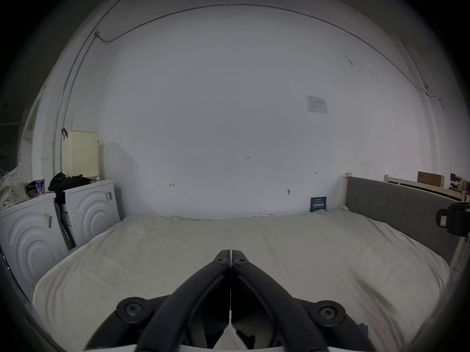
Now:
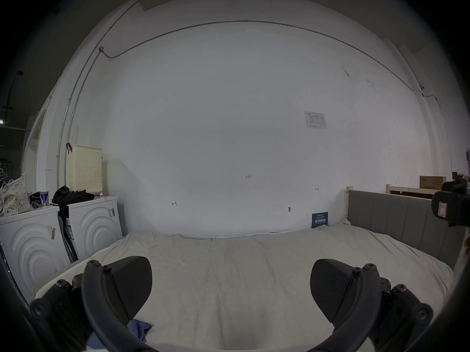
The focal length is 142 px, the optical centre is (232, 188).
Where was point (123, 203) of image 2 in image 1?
[120, 186]
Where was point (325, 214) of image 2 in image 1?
[324, 198]
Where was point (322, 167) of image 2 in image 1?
[322, 151]
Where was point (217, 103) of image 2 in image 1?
[217, 83]
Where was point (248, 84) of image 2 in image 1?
[249, 66]
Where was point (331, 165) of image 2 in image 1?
[331, 150]
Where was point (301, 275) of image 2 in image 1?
[301, 256]
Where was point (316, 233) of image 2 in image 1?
[314, 217]
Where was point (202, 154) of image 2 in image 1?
[201, 134]
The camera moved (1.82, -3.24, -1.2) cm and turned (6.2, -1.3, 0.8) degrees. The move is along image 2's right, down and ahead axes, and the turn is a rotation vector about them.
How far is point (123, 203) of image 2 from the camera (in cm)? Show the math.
In image 1: (120, 186)
Lens distortion: too large to triangulate
Estimated depth: about 120.4 cm
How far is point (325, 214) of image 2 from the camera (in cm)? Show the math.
In image 1: (324, 198)
Lens distortion: too large to triangulate
Estimated depth: about 112.4 cm
